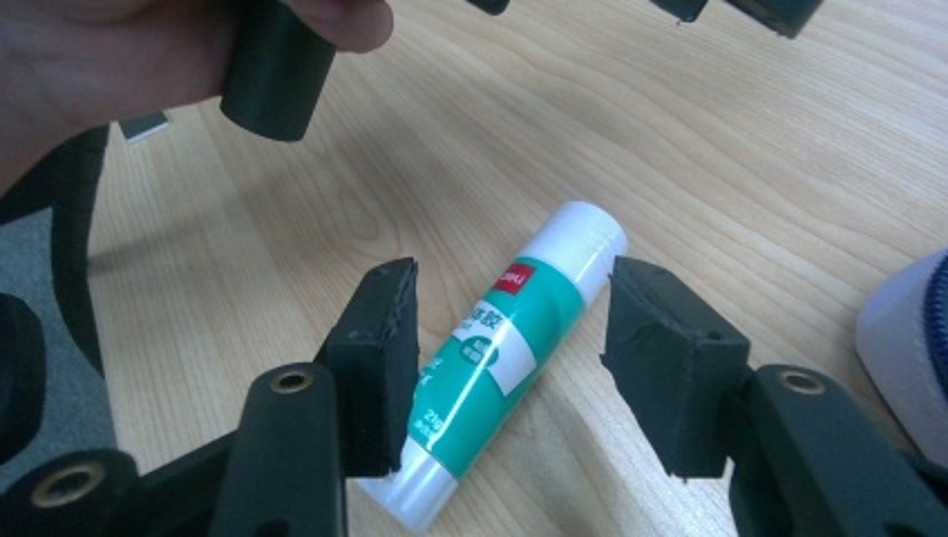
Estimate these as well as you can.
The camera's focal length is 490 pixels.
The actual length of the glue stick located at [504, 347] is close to 97 millimeters.
